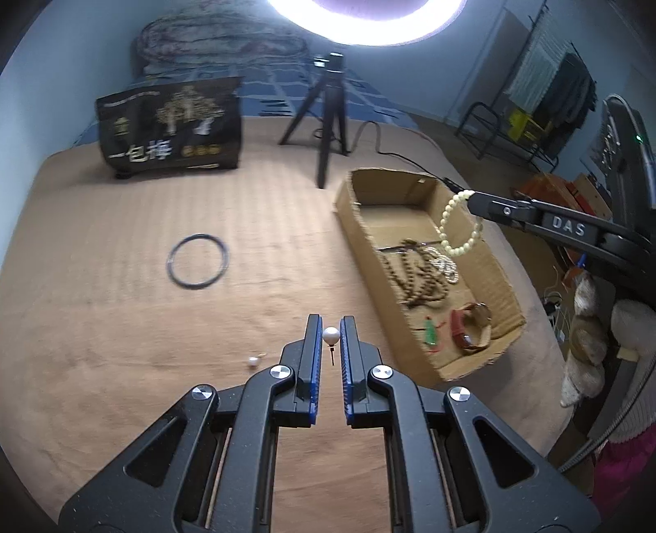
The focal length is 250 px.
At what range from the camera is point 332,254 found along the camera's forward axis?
30.4 cm

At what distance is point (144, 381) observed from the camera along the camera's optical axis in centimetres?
16.9

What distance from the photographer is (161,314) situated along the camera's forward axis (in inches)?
8.32

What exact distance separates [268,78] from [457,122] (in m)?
1.924

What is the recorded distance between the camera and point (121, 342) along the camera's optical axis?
180 millimetres

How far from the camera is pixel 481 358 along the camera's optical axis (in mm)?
210

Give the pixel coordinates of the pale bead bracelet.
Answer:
(459, 224)

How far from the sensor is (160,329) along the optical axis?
203 millimetres

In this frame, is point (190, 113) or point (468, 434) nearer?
point (468, 434)

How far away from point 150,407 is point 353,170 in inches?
13.57

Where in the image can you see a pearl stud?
(330,335)

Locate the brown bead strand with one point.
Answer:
(414, 275)

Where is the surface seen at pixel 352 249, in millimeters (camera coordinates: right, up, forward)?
(29, 11, 315)

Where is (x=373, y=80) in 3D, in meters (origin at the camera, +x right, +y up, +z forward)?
(0.311, 1.255, 1.435)

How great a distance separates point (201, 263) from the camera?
25.6cm

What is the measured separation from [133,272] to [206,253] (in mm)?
94

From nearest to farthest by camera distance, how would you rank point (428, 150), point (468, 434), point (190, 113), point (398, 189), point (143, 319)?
point (468, 434), point (143, 319), point (190, 113), point (398, 189), point (428, 150)

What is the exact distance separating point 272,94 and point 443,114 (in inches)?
72.00

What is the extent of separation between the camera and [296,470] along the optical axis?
0.163 m

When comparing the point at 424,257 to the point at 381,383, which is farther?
the point at 424,257
